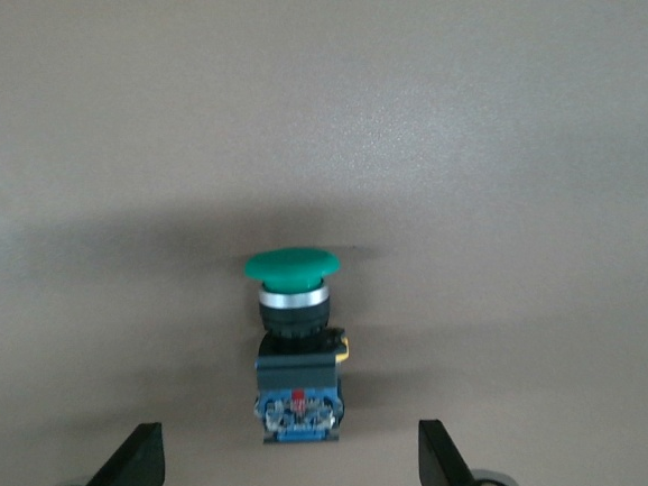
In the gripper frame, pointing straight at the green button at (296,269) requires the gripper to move up.
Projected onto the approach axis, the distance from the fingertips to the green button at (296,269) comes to 18 mm.
